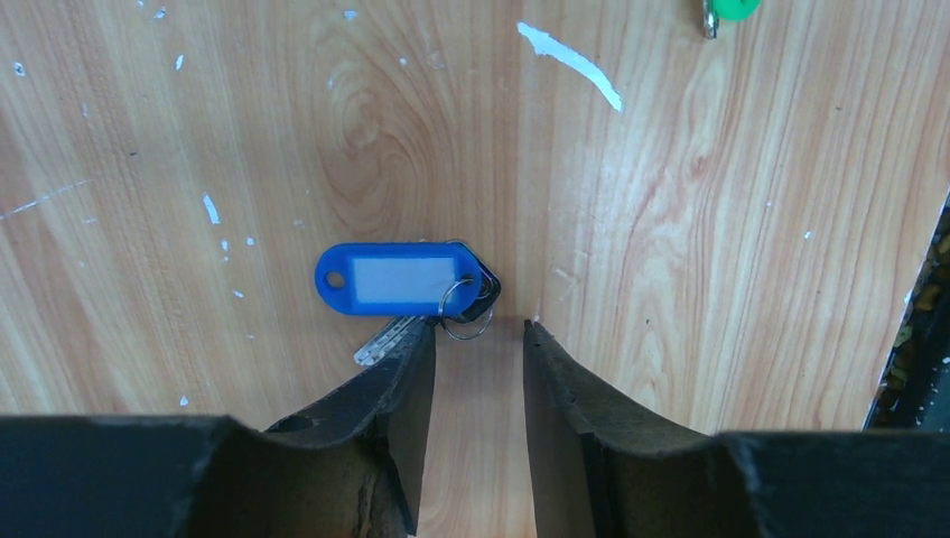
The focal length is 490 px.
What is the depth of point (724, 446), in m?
0.034
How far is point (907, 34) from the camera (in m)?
0.121
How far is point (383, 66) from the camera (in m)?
0.122
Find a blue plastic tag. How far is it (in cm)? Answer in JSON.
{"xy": [378, 279], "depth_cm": 13.8}
